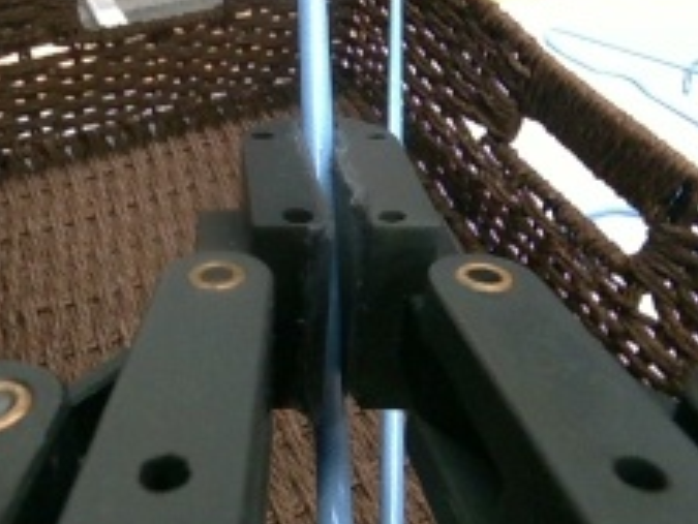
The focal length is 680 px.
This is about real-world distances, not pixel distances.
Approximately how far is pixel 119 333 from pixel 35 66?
0.146 metres

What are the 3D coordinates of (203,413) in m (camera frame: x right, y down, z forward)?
(-0.013, 0.014, 0.059)

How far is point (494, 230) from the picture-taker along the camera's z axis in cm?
34.8

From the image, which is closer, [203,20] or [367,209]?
[367,209]

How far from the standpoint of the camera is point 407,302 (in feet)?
0.293

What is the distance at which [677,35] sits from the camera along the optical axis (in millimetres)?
558

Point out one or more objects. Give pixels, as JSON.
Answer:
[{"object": "blue hanger", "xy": [317, 94]}]

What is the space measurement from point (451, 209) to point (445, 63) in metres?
0.077

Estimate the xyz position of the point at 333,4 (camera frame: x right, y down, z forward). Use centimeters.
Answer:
(-1.0, -15.5, 40.2)

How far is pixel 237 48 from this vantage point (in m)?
0.389

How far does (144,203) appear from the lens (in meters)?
0.347

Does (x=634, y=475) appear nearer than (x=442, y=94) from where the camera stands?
Yes

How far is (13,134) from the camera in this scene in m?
0.341

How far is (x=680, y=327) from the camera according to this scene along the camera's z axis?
0.900ft

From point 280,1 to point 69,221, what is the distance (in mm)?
172

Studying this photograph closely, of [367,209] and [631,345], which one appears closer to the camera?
[367,209]

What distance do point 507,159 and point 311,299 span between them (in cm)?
26.1

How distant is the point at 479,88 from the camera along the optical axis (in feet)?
1.095
